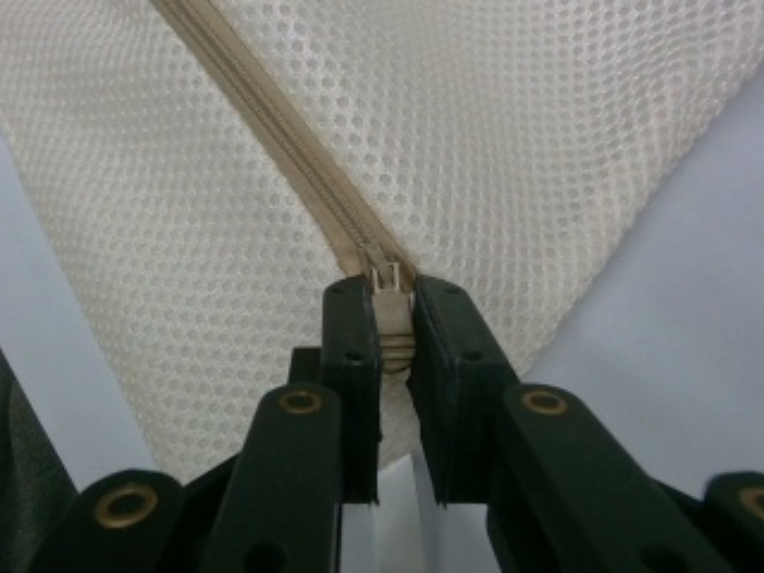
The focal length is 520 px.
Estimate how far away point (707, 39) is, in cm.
12.1
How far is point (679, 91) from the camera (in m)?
0.120
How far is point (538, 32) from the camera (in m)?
0.145
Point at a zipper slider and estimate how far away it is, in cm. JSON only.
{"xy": [392, 313], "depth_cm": 9.5}
